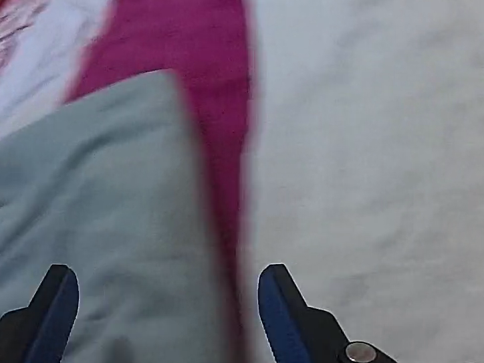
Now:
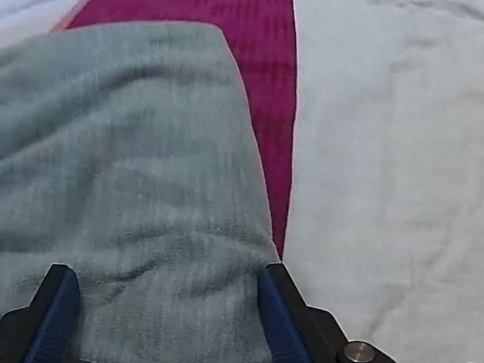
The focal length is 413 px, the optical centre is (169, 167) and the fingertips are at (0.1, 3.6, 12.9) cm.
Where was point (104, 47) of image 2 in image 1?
[68, 128]
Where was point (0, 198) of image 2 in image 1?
[10, 280]
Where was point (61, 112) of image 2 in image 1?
[41, 198]
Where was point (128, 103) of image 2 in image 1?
[85, 175]
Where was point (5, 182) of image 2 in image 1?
[11, 268]
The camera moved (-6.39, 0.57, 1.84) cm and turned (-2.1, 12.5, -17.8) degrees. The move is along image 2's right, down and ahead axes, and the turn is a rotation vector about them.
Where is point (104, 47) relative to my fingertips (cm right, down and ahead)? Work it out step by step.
Match in image 1: (68, 128)
Lens distortion: small
With the camera's turn undone = (68, 128) rotated by (2.1, -12.5, 17.8) degrees = (-13, 63)
Parallax in x = -13 − 104 = -117 px
Pixels from centre = -13 − 169 = -182 px
Depth = (focal length × move right − pixels from centre × move ahead) / parallax = (413 × (-6.39) − (-182) × 1.84) / (-117) = (-2639.07 − (-334.88)) / (-117) = -2304.19 / (-117) = 19.7 cm
Right of the camera ≈ -3.2 cm
Down from the camera ≈ -5.9 cm
From the fingertips = (right, down, depth) − fingertips = (-3.2, -5.9, 19.7) − (0.1, 3.6, 12.9) = (-3.3, -9.5, 6.8) cm
Would closing now pinch that exact spot? no
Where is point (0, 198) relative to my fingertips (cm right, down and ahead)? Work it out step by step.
Match in image 1: (10, 280)
Lens distortion: too large to triangulate
Depth ≈ 14.6 cm
Right of the camera ≈ -6.4 cm
Down from the camera ≈ 1.2 cm
From the fingertips = (right, down, depth) − fingertips = (-6.4, 1.2, 14.6) − (0.1, 3.6, 12.9) = (-6.5, -2.4, 1.7) cm
Would closing now pinch that exact spot? no
